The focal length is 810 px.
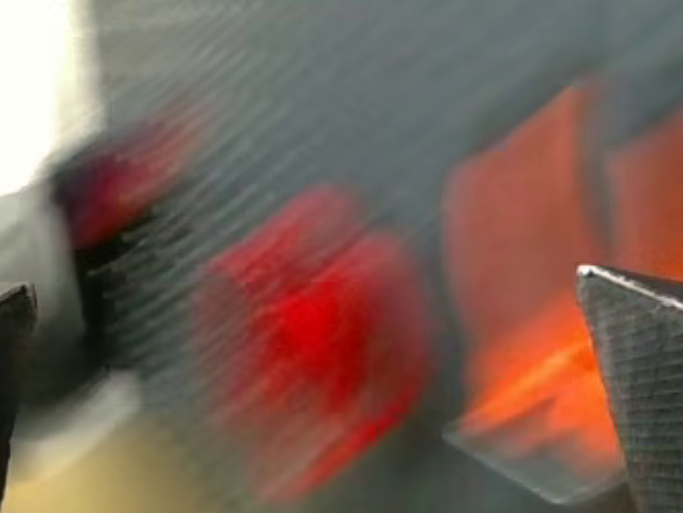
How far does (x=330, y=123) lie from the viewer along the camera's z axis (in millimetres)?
337

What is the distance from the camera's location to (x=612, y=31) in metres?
0.220

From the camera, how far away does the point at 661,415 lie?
9.2 cm

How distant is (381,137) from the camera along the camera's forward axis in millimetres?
309

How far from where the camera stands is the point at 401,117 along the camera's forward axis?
0.977ft

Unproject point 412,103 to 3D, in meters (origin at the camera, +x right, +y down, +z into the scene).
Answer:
(0.024, -0.055, 0.291)

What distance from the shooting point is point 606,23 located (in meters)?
0.221

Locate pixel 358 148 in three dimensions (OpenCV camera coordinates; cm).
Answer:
(0.6, -4.3, 32.2)

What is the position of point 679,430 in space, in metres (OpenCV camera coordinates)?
(0.035, 0.018, 0.089)

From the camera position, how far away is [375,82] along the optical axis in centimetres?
30.8

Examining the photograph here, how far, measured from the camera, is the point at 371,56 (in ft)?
1.007

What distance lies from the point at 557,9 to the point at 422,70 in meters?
0.061

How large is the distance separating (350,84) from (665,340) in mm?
245

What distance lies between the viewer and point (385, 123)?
1.005 feet
